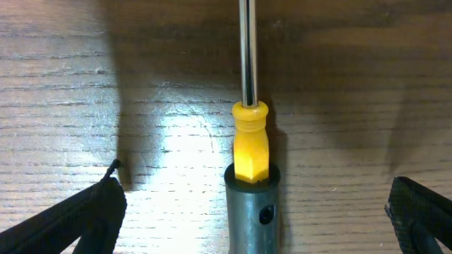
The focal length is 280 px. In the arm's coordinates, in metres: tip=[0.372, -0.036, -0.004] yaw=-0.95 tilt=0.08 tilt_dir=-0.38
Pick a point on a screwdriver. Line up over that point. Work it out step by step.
Screwdriver: at (252, 174)
Where the gripper would land: (253, 200)
Error right in the picture ≈ -0.001 m
Error up in the picture ≈ 0.016 m
Picture right, in the arm's axes = (cos(yaw), sin(yaw)) = (cos(-0.95), sin(-0.95)) = (0.582, -0.813)
Picture up, in the arm's axes = (-sin(yaw), cos(yaw)) = (0.813, 0.582)
Move = error right × picture right + error up × picture up = -0.001 × (0.582, -0.813) + 0.016 × (0.813, 0.582) = (0.012, 0.010) m
New position = tip + move = (0.372, -0.036) + (0.012, 0.010) = (0.384, -0.026) m
Length of the move = √(0.012² + 0.010²) = 0.016 m
Lined up before the move (within 0.02 m)? 0.016 < 0.02, so yes
